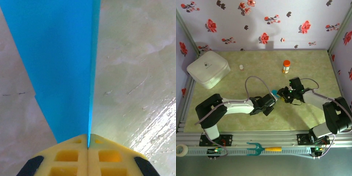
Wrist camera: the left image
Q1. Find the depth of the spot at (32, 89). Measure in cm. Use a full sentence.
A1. From the viewpoint of this photo, the spot at (32, 89) is 10.9 centimetres away.

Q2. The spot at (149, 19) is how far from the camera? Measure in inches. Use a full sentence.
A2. Looking through the camera, the spot at (149, 19) is about 4.3 inches away.

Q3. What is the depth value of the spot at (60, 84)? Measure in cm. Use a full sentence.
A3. The spot at (60, 84) lies at roughly 10.4 centimetres from the camera.

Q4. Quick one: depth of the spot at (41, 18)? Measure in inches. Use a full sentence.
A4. The z-distance from the camera to the spot at (41, 18) is 4.3 inches.

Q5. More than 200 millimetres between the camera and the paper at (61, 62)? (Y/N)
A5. N

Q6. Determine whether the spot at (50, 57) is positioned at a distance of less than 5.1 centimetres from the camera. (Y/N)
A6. N

